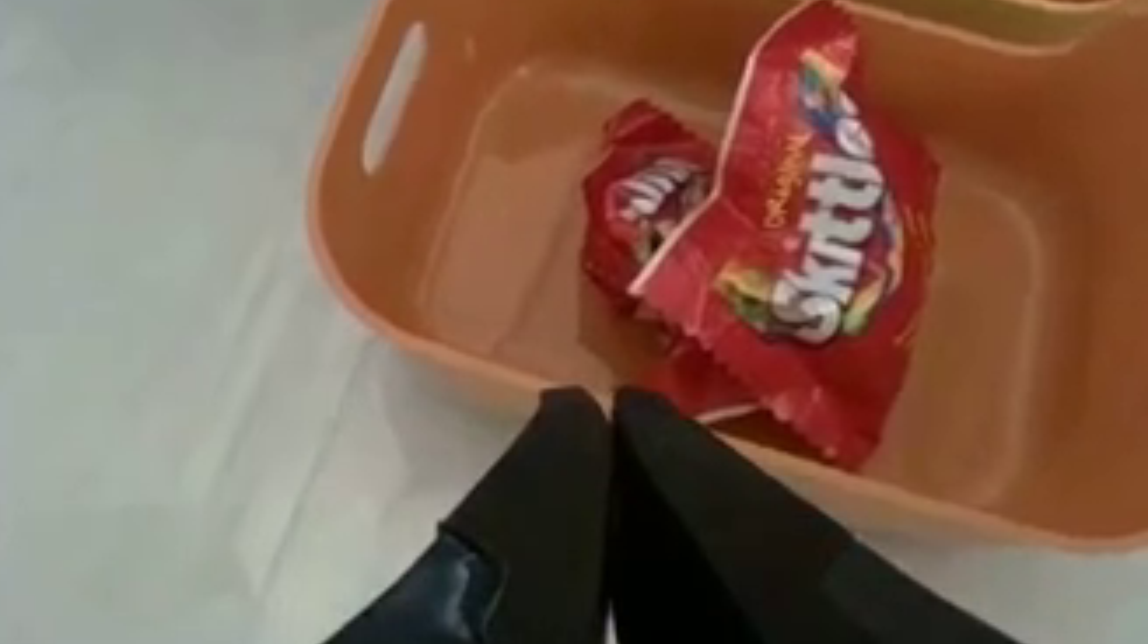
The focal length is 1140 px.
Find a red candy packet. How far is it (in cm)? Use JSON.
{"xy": [785, 278], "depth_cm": 20.5}
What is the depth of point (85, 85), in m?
0.273
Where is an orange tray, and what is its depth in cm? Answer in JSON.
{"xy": [1104, 148], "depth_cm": 22.3}
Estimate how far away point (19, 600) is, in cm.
22.6
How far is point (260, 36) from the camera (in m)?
0.277
